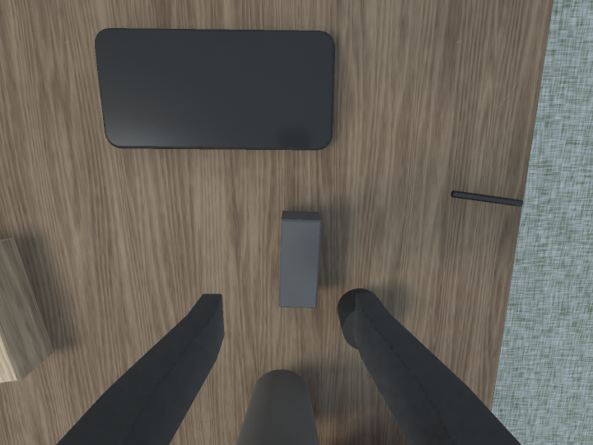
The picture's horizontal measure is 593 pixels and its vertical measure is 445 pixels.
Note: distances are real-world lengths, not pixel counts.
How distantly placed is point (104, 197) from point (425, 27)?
0.838 feet

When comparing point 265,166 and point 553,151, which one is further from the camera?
point 553,151

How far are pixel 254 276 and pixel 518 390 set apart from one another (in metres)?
1.596

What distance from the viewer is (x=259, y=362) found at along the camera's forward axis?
0.278 meters

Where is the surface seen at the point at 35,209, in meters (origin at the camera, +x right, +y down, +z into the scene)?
(-0.194, -0.010, 0.248)

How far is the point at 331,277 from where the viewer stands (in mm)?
262

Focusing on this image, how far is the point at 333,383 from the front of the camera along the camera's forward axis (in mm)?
283

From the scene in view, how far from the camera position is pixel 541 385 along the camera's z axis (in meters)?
1.365

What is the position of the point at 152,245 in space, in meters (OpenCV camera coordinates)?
(-0.110, 0.017, 0.255)

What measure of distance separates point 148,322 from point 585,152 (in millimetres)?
1466

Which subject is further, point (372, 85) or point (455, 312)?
point (455, 312)

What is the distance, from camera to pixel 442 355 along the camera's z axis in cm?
27.8

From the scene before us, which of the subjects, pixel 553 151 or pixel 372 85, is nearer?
pixel 372 85

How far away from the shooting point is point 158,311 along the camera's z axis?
0.876 feet

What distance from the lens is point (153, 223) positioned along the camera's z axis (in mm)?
251

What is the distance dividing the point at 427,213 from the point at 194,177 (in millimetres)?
175

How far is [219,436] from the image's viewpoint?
0.967 ft
